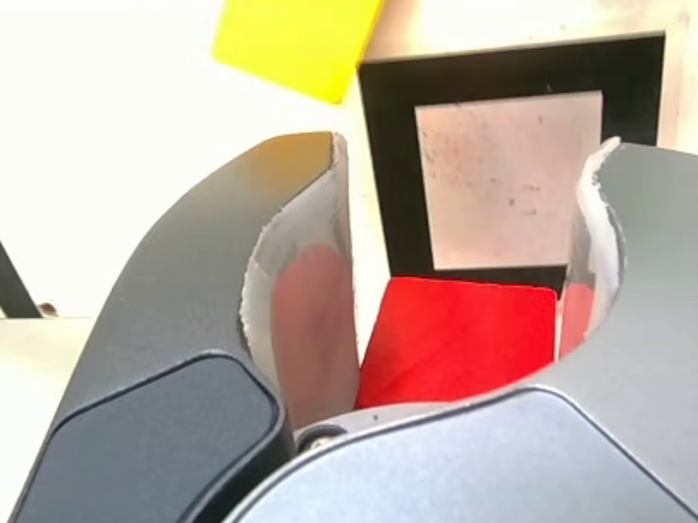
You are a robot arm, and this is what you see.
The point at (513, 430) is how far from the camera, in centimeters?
6.1 cm or so.
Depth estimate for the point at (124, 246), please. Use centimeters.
Looks like 28.6 cm.
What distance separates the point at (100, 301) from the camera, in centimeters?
Close to 30.8 cm.
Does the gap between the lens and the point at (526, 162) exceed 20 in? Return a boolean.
false
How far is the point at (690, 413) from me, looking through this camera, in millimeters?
I'd estimate 61 mm.
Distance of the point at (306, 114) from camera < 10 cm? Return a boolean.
false
